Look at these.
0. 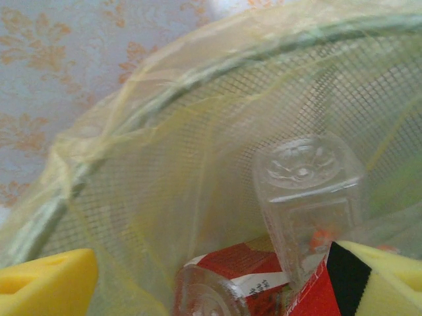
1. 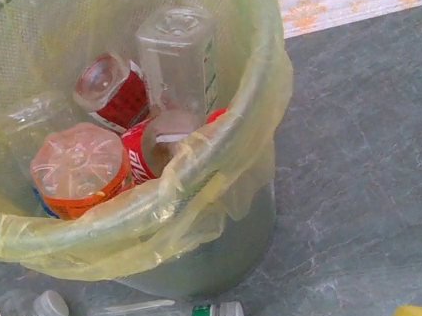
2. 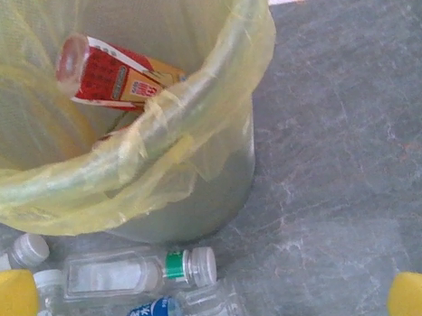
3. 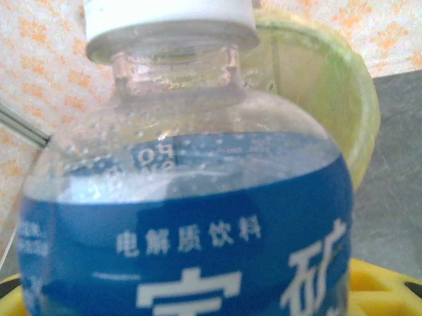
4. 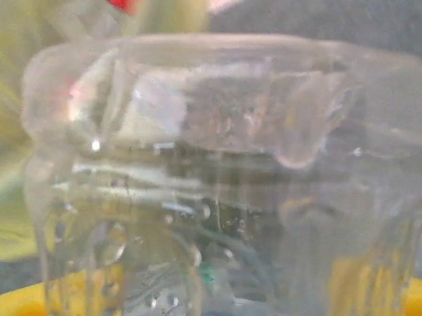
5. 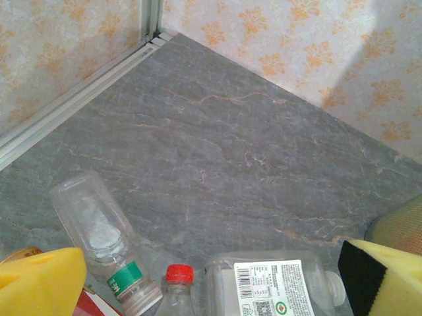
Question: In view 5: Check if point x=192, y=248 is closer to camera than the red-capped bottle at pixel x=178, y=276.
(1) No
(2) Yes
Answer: (1)

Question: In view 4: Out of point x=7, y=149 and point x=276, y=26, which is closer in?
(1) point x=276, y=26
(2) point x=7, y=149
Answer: (2)

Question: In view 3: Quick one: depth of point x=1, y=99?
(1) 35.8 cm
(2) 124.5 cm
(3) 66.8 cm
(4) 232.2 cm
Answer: (3)

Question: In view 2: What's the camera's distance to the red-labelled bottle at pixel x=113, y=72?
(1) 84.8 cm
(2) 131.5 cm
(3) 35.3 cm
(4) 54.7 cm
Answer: (3)

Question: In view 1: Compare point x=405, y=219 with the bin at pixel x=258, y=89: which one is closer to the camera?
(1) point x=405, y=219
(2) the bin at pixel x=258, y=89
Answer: (2)

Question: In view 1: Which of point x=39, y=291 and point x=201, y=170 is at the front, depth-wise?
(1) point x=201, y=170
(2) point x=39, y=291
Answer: (1)

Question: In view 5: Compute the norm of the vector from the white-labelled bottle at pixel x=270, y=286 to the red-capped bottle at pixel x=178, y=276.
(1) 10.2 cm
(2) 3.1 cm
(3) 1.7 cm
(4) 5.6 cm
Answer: (1)

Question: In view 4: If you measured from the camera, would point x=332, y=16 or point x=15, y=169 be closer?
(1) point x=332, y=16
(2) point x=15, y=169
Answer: (2)

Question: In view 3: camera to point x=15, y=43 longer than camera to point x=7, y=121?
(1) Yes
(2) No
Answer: (2)

